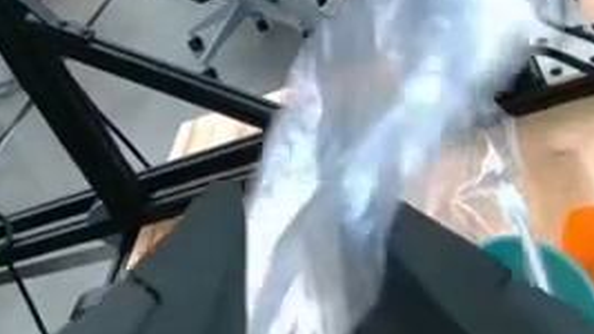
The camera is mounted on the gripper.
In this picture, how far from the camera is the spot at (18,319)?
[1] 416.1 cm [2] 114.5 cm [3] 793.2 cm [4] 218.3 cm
[4] 218.3 cm
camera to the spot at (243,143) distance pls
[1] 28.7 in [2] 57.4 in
[1] 28.7 in
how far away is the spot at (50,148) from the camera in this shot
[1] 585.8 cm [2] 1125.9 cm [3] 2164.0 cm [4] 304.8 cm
[4] 304.8 cm
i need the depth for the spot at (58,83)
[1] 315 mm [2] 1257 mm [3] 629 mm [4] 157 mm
[3] 629 mm
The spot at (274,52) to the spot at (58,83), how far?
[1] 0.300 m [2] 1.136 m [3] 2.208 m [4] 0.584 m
[3] 2.208 m
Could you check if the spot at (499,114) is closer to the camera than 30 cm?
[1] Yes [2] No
[2] No
